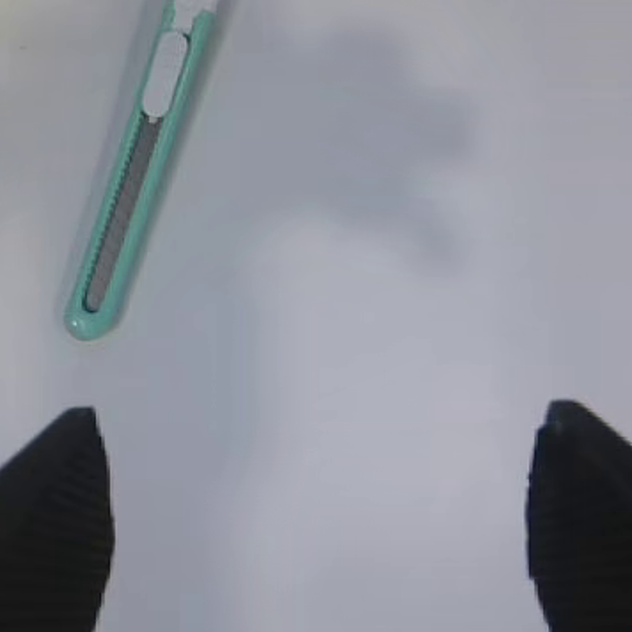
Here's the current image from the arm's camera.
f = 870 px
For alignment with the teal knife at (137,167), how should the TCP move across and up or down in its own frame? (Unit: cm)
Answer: 5.4 centimetres left / 2.1 centimetres down
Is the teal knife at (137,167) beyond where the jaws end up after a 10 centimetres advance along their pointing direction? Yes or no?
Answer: yes
